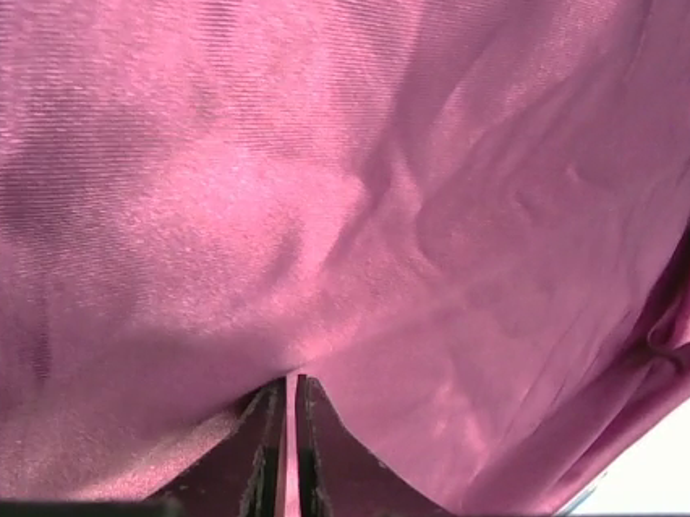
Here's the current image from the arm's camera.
> Estimate how far from the lens the surface at (410, 104) is. (Unit: cm)
12.9
> Roughly how far is the surface at (91, 62) from the surface at (410, 104) in the actual scene (cm)?
6.7
> The surface at (143, 376) is how far from the camera (cm)?
11.4
> Need depth of the surface at (211, 230) from the camera. (Unit: cm)
10.8
> Which one is deeper in the image, the surface at (417, 107) or the surface at (222, 195)?
surface at (417, 107)
> What is the depth value of the surface at (91, 62) (cm)?
8.0
